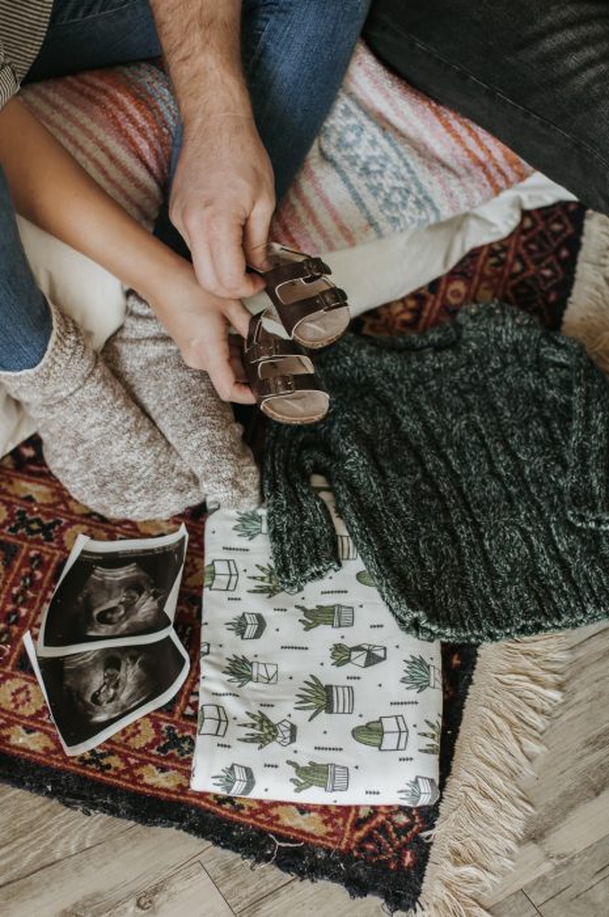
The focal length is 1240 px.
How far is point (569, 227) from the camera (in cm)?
129.7
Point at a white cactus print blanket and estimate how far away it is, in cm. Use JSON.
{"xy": [309, 681], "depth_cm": 108.8}
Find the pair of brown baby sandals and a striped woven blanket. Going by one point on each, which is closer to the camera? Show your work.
Pair of brown baby sandals: at (303, 329), depth: about 102.5 cm
Striped woven blanket: at (337, 176), depth: about 120.3 cm
Comparison: 102.5 < 120.3
Closer to the camera: pair of brown baby sandals
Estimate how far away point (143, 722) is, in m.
1.11
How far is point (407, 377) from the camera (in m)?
1.18
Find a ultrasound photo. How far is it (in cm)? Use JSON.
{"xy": [108, 688], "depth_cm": 110.1}
